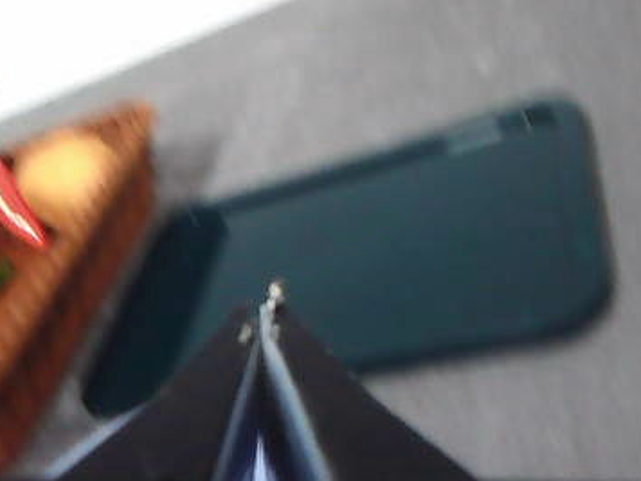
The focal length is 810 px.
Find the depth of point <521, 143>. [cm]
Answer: 41.9
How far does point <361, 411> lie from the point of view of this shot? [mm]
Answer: 96
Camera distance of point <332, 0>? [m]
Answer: 0.718
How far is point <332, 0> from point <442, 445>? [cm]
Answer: 50.1
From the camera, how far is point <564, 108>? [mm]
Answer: 419
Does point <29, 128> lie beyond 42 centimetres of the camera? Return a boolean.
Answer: true
